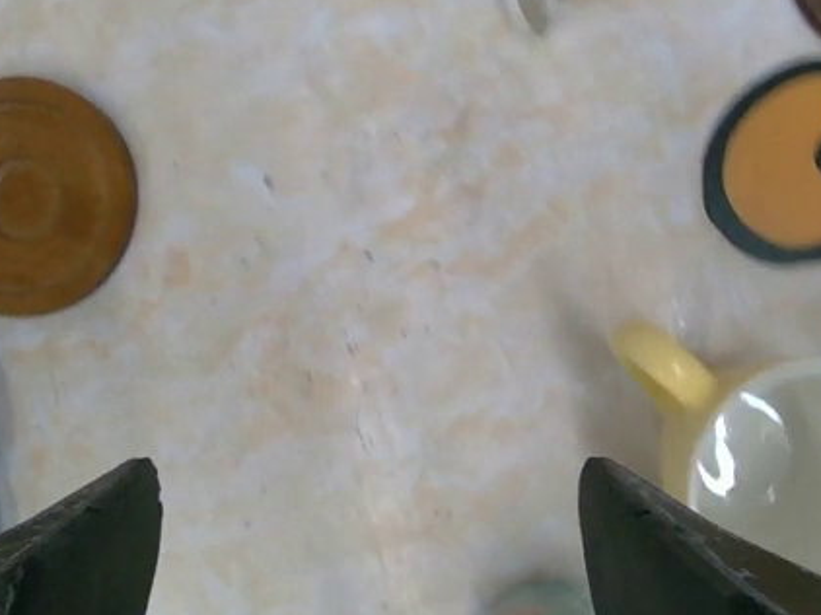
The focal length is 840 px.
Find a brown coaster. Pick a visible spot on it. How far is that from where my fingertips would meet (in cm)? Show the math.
Where the fingertips would meet: at (369, 472), depth ≈ 14.9 cm
Brown coaster: at (22, 193), depth ≈ 38.6 cm
Ahead = object depth - fingertip depth = 38.6 - 14.9 = 23.7 cm
Right of the fingertips ≈ -16.6 cm
Down from the fingertips ≈ -9.5 cm
Distance = √(ahead² + right² + down²) = √(23.7² + (-16.6)² + (-9.5)²) = 30.5 cm
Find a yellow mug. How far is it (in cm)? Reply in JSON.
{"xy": [812, 458], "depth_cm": 33.4}
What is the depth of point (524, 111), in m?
0.362
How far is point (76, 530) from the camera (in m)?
0.106
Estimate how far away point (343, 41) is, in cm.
37.1
